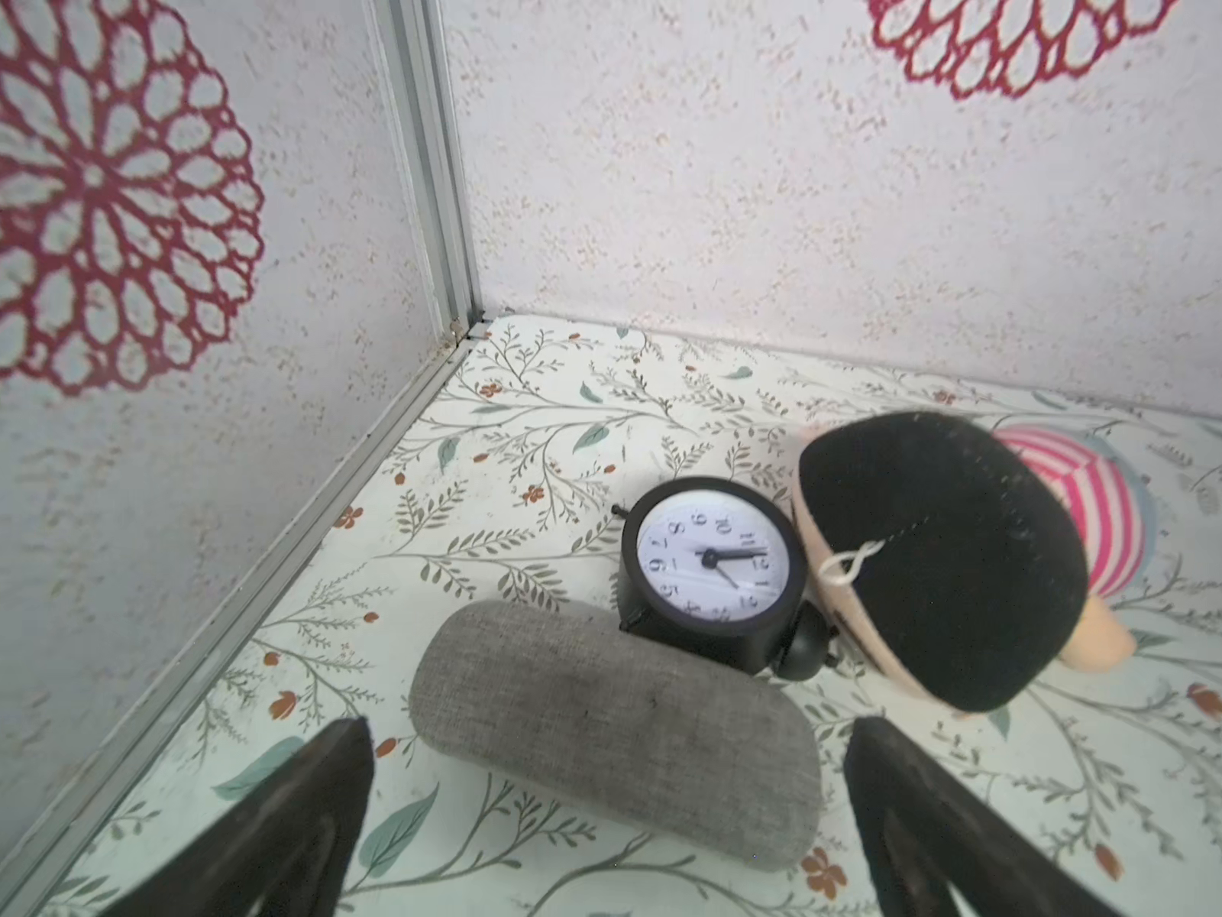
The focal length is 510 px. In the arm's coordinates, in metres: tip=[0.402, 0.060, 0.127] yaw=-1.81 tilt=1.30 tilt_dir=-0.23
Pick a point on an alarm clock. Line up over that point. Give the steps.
Alarm clock: at (710, 555)
Going straight down, the gripper lands at: (624, 893)
Error right in the picture ≈ 0.040 m
Error up in the picture ≈ 0.111 m
Picture right, in the arm's axes = (cos(yaw), sin(yaw)) = (cos(-1.81), sin(-1.81)) = (-0.237, -0.972)
Picture up, in the arm's axes = (-sin(yaw), cos(yaw)) = (0.972, -0.237)
Move = error right × picture right + error up × picture up = 0.040 × (-0.237, -0.972) + 0.111 × (0.972, -0.237) = (0.098, -0.065) m
New position = tip + move = (0.402, 0.060) + (0.098, -0.065) = (0.500, -0.005) m
Length of the move = √(0.098² + (-0.065)²) = 0.118 m
Lined up to begin with (within 0.02 m)? 0.118 ≥ 0.02, so no
